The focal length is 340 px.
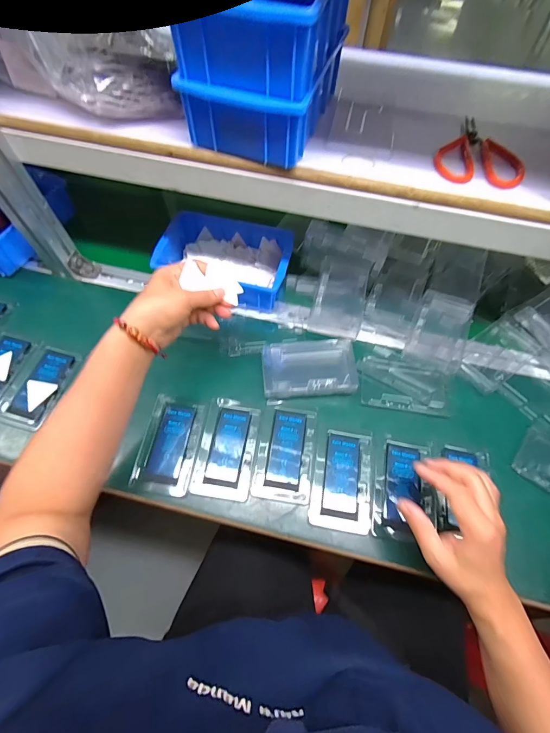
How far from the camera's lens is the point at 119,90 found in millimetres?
358

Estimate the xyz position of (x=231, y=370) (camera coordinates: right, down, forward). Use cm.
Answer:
(-6.6, 0.5, 52.5)

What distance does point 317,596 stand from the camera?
1.963 feet

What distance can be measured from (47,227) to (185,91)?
0.31 meters

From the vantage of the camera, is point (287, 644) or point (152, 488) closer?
point (287, 644)

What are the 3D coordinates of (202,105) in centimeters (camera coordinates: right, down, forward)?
(-7.1, -25.7, 33.6)

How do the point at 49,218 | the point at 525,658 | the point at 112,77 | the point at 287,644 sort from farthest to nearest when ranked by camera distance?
the point at 49,218, the point at 112,77, the point at 525,658, the point at 287,644

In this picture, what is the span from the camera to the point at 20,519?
1.011 feet

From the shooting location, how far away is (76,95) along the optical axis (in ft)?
1.16

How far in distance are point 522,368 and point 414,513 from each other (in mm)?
315

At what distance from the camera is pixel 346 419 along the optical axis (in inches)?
18.50

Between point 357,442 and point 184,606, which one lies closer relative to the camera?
point 357,442

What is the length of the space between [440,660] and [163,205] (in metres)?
1.02

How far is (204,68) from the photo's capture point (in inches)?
12.15

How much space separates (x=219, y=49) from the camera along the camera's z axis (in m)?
0.29

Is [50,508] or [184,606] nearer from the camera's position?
[50,508]

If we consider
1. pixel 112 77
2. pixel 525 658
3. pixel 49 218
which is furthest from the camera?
pixel 49 218

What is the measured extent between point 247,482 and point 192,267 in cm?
27.1

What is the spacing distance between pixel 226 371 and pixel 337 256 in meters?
0.25

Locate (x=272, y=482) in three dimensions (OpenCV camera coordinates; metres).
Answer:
(-0.003, 0.146, 0.431)

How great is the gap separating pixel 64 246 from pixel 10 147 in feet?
0.47

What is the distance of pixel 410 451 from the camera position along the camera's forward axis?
17.89 inches

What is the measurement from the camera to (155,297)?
1.169 feet
